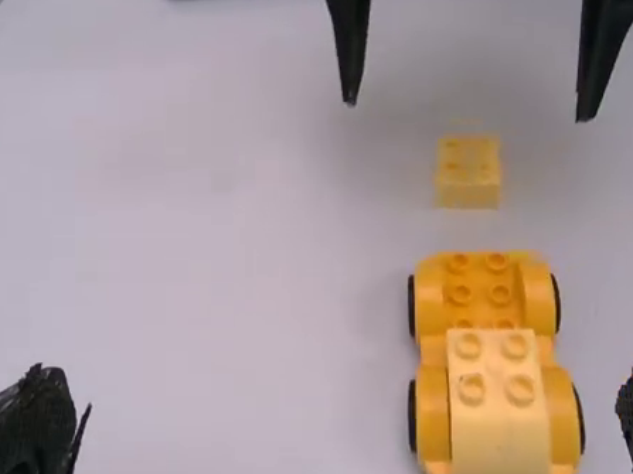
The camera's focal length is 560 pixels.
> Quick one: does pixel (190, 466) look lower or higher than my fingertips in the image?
Lower.
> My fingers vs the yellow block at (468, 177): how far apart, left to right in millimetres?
Right: 66 millimetres.
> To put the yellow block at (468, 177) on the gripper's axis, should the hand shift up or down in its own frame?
Down.
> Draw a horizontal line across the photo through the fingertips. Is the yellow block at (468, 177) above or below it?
Above.
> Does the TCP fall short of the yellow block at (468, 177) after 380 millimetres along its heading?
No.
